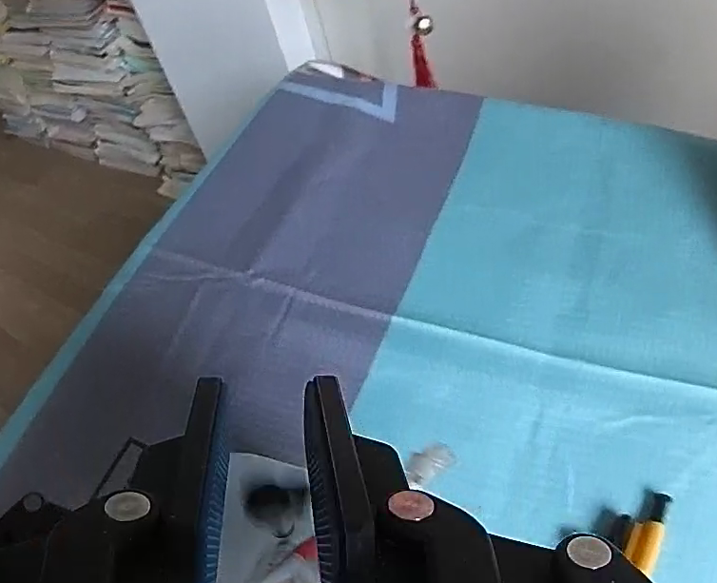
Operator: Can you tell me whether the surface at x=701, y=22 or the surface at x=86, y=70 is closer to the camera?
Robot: the surface at x=701, y=22
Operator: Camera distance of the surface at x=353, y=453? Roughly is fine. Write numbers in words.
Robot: nine centimetres
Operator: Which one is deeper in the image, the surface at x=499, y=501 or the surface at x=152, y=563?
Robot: the surface at x=499, y=501
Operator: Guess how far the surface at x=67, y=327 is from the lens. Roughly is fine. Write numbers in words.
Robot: one hundred two centimetres
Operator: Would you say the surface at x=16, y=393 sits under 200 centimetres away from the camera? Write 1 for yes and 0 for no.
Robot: 1
